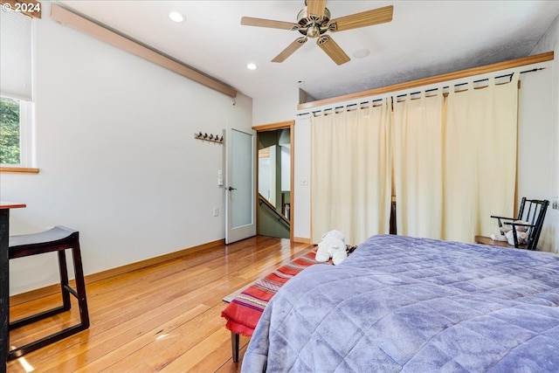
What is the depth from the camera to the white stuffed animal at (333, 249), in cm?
203.9
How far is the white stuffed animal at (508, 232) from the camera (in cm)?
230.2
